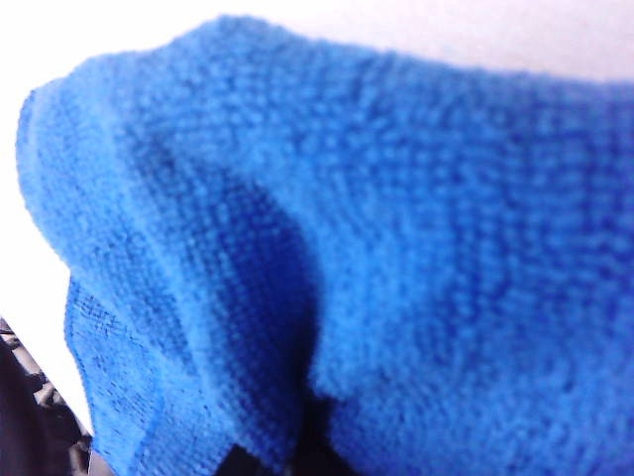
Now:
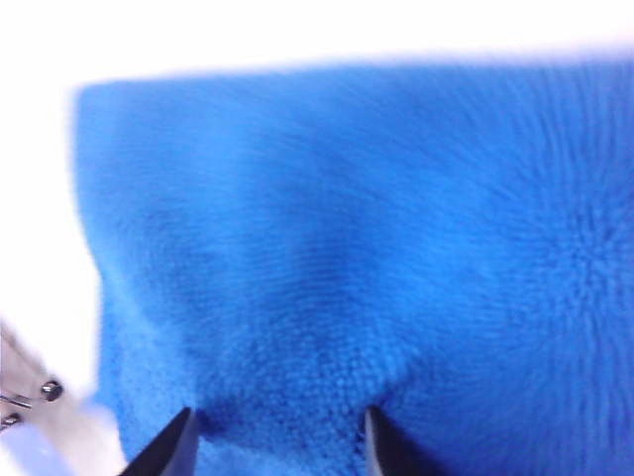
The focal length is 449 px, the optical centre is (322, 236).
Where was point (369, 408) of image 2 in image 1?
moved
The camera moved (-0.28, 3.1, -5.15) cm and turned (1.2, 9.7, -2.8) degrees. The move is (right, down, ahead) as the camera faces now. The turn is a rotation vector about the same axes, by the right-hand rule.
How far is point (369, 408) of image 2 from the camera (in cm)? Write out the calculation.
In image 1: it moved, so can't triangulate
Estimated depth ≈ 10.1 cm
